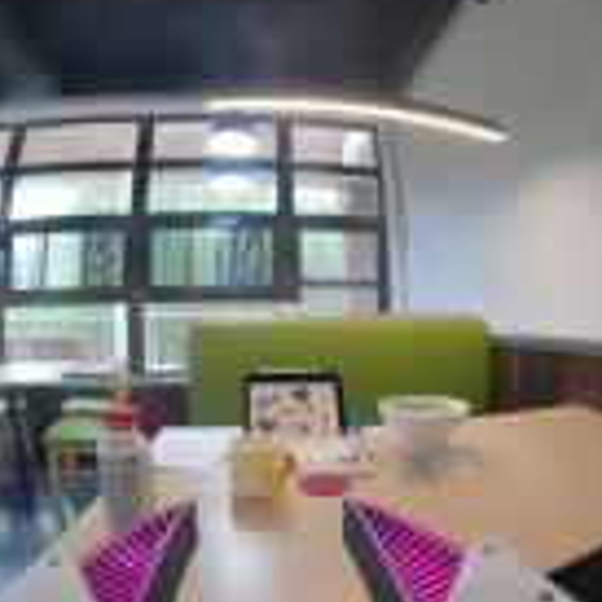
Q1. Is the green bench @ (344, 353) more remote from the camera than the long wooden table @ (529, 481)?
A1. Yes

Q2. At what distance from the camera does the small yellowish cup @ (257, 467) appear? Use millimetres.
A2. About 533mm

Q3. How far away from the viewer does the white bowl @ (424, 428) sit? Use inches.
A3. About 27.0in

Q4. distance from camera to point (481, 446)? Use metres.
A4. About 0.741m

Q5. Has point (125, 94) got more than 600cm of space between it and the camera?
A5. No

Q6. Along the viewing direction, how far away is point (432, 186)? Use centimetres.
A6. About 277.1cm

